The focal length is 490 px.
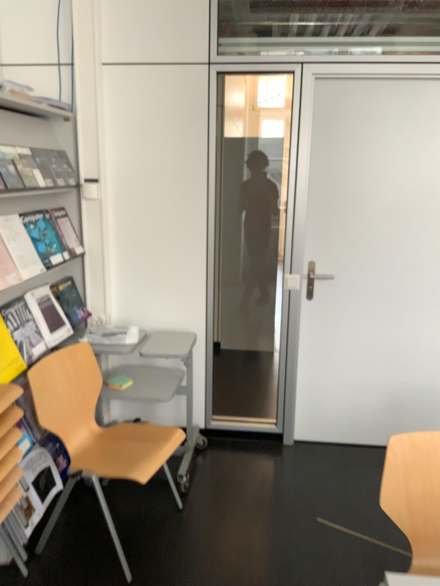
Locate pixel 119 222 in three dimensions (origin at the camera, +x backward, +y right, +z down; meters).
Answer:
(-2.77, -0.56, -0.36)

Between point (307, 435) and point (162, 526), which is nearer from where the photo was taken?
point (162, 526)

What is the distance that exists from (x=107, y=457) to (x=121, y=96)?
1815 mm

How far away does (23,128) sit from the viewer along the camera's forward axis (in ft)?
7.39

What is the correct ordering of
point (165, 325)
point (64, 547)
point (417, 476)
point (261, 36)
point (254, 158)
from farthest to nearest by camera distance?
point (254, 158), point (261, 36), point (165, 325), point (64, 547), point (417, 476)

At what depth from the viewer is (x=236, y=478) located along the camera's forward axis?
2.65 metres

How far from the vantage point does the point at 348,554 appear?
2.14 meters

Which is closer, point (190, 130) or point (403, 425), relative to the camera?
point (190, 130)

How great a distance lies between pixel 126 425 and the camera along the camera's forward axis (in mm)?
2508

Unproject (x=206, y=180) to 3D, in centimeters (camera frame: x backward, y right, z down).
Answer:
(-265, -7, -57)

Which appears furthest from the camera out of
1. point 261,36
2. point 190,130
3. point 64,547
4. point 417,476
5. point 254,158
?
point 254,158

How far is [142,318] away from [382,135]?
5.45 feet

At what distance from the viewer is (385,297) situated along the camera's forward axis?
2777 millimetres

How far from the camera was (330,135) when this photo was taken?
2607mm

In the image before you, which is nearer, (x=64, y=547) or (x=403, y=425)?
(x=64, y=547)

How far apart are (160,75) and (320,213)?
1117 millimetres

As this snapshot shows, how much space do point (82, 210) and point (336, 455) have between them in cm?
202

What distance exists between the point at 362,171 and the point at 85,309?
5.61ft

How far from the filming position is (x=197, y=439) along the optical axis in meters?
2.72

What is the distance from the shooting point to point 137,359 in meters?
2.63

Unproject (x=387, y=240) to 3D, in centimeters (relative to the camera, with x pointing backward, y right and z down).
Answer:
(-270, 92, -25)

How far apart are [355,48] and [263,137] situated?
123 centimetres

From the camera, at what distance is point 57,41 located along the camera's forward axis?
256 cm
